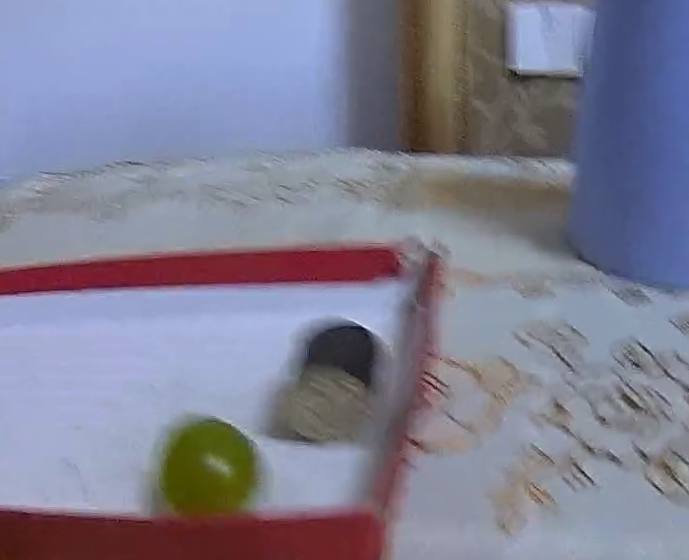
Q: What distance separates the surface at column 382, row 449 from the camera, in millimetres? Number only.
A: 248
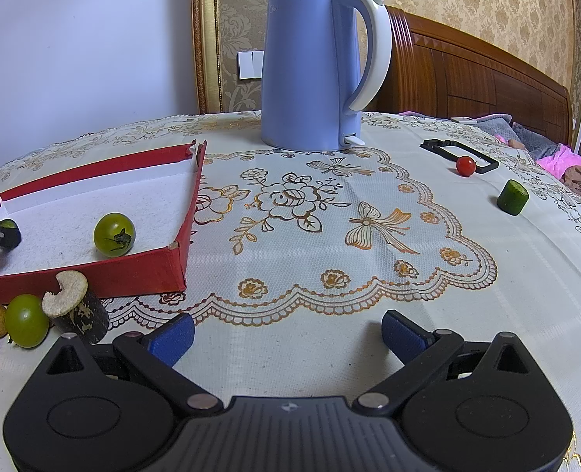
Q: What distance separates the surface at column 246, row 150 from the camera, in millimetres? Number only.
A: 382
